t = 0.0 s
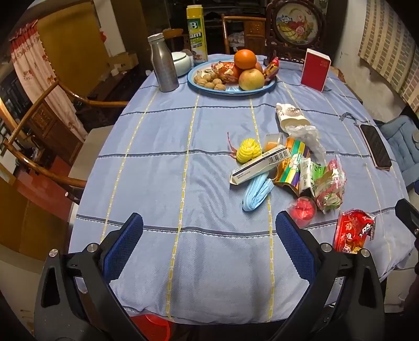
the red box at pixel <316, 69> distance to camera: 40 cm.
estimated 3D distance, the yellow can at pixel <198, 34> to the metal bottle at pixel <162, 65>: 22 cm.
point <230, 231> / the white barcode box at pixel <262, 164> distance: 12 cm.
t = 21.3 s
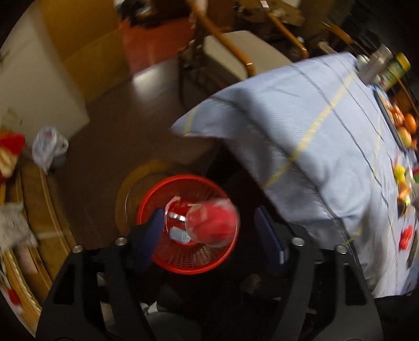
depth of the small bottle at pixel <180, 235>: 37 cm.
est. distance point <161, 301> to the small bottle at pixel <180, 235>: 22 cm.
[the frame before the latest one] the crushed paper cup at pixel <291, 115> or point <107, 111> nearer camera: The crushed paper cup at pixel <291, 115>.
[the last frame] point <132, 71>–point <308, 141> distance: 177 cm.
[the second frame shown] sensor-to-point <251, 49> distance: 65 cm.
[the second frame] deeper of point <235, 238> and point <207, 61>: Point <207, 61>.
